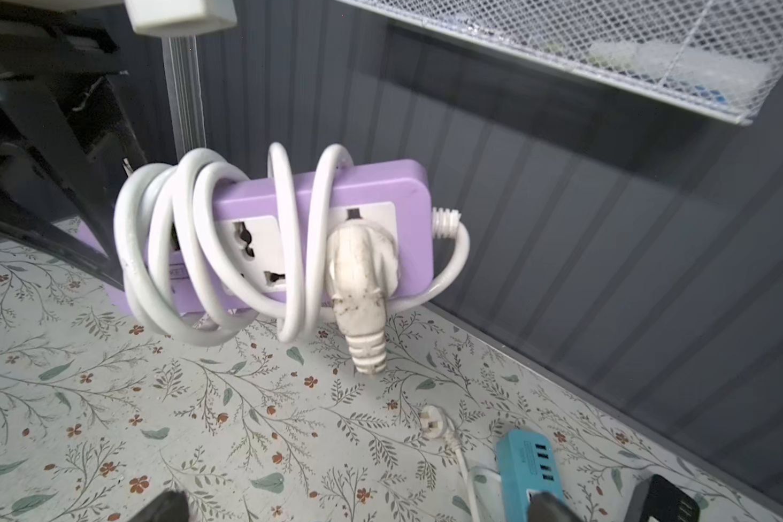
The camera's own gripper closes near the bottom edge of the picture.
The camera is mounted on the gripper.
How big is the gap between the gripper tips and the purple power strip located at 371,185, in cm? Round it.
About 10 cm from the purple power strip located at 371,185.
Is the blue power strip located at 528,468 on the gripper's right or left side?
Right!
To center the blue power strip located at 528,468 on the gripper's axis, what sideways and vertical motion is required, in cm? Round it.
The sideways and vertical offset from the gripper's axis to the blue power strip located at 528,468 is 17 cm right and 22 cm down.
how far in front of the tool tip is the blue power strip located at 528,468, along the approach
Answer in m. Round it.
Roughly 0.21 m ahead of the tips.
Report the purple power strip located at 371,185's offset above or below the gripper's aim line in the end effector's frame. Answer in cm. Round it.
In the end effector's frame, the vertical correction needed to align with the purple power strip located at 371,185 is 7 cm up.
